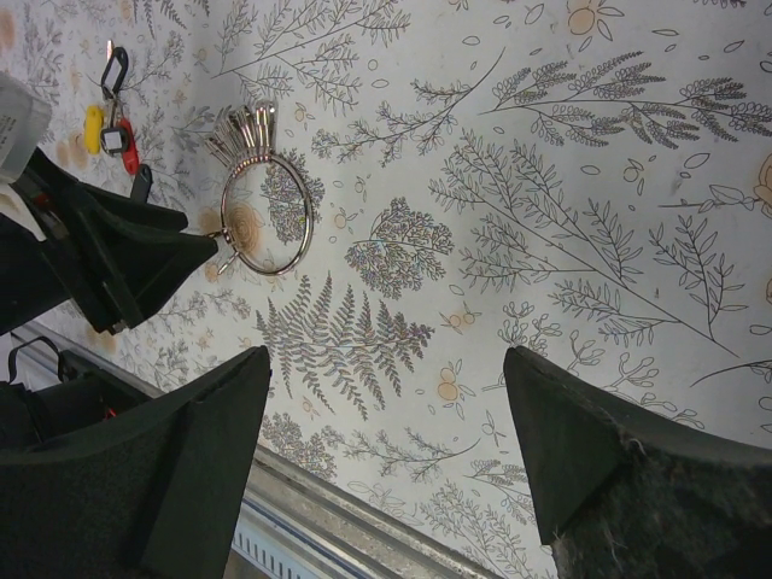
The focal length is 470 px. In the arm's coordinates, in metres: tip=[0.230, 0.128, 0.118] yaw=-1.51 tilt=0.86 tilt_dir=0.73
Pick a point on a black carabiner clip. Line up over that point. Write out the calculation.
Black carabiner clip: at (115, 68)
Spot straight below the gripper: (519, 290)
Gap right in the picture ≈ -0.363 m
Gap up in the picture ≈ 0.149 m
Picture right, in the arm's axes = (cos(yaw), sin(yaw)) = (cos(-1.51), sin(-1.51)) = (0.061, -0.998)
Picture up, in the arm's axes = (-sin(yaw), cos(yaw)) = (0.998, 0.061)
Move = gap right * picture right + gap up * picture up = -0.363 * (0.061, -0.998) + 0.149 * (0.998, 0.061) = (0.127, 0.371) m
Target = tip + move = (0.230, 0.128) + (0.127, 0.371) = (0.357, 0.499) m
Distance to move = sqrt(0.127^2 + 0.371^2) = 0.392 m
Lined up to begin with (within 0.02 m)? 0.392 >= 0.02, so no
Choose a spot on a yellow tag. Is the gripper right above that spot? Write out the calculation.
Yellow tag: at (92, 127)
Spot straight below the gripper: (519, 290)
Gap right in the picture ≈ -0.416 m
Gap up in the picture ≈ 0.104 m
Picture right, in the arm's axes = (cos(yaw), sin(yaw)) = (cos(-1.51), sin(-1.51)) = (0.061, -0.998)
Picture up, in the arm's axes = (-sin(yaw), cos(yaw)) = (0.998, 0.061)
Move = gap right * picture right + gap up * picture up = -0.416 * (0.061, -0.998) + 0.104 * (0.998, 0.061) = (0.078, 0.422) m
Target = tip + move = (0.230, 0.128) + (0.078, 0.422) = (0.308, 0.550) m
Distance to move = sqrt(0.078^2 + 0.422^2) = 0.429 m
Lined up (within 0.02 m)? 0.429 >= 0.02, so no
